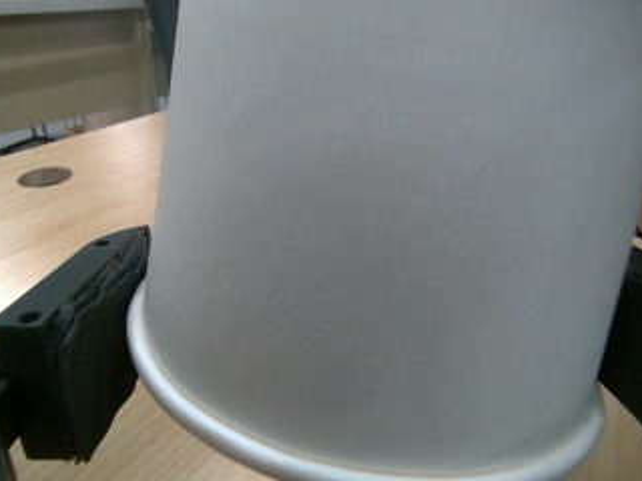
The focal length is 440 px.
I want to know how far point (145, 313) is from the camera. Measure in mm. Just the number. 72
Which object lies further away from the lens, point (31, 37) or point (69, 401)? point (31, 37)
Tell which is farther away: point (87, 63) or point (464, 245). point (87, 63)
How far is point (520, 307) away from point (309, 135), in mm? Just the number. 31
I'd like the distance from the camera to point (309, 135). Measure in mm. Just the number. 46
